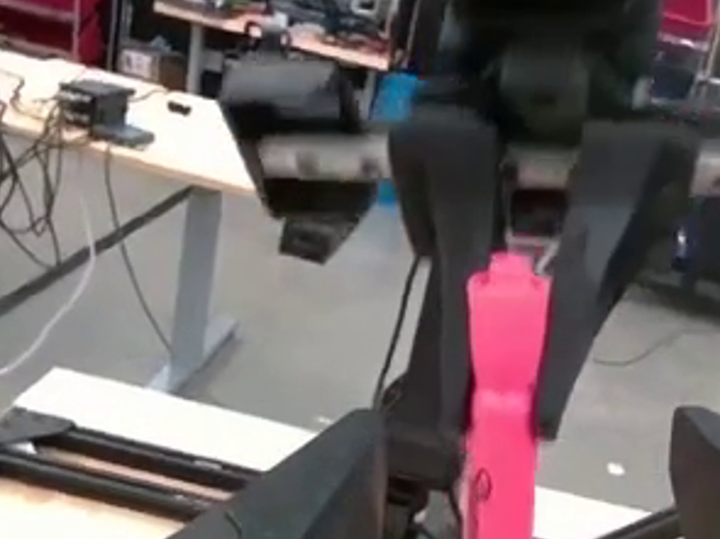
**Question:** If you measured straight from the spot at (x=162, y=164) to the spot at (x=211, y=71) with a ruler, what would you get?
**Answer:** 8.6 ft.

**Question:** How far does the spot at (x=218, y=364) sit from the spot at (x=298, y=20)?
**Answer:** 8.2 ft.

**Question:** Can you tell me whether the spot at (x=106, y=291) or the spot at (x=484, y=376) is closer to the camera?
**Answer:** The spot at (x=484, y=376).

**Question:** Which is farther from the spot the photo was taken from, the spot at (x=623, y=396) or the spot at (x=211, y=71)?
**Answer:** The spot at (x=211, y=71).

**Question:** am i right that the spot at (x=162, y=164) is further from camera than the spot at (x=218, y=364)
(yes/no)
**Answer:** No.

**Question:** What is the depth value of the spot at (x=298, y=20)?
**Answer:** 14.7 ft.

**Question:** Tell me the distance between the spot at (x=106, y=291) and the spot at (x=623, y=396).
**Answer:** 6.4 ft.

